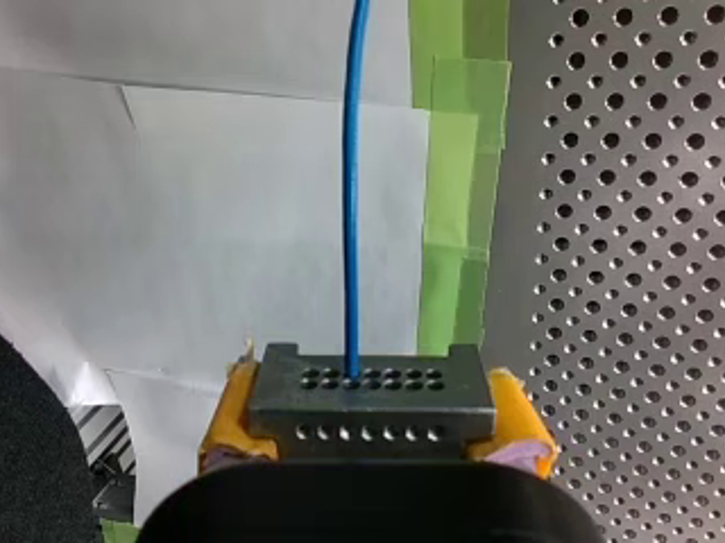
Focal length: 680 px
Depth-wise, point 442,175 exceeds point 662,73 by 0.054 metres.
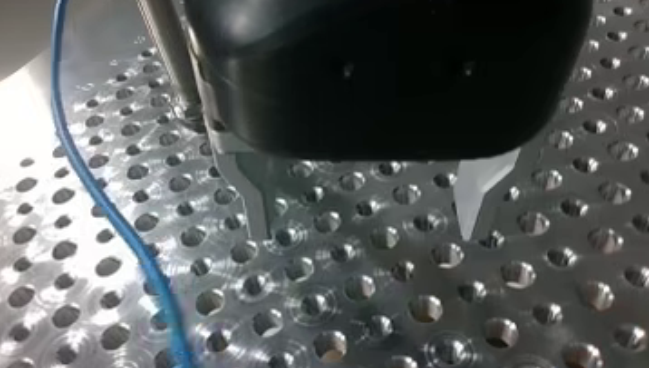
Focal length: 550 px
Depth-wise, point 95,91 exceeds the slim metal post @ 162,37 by 0.051 metres.
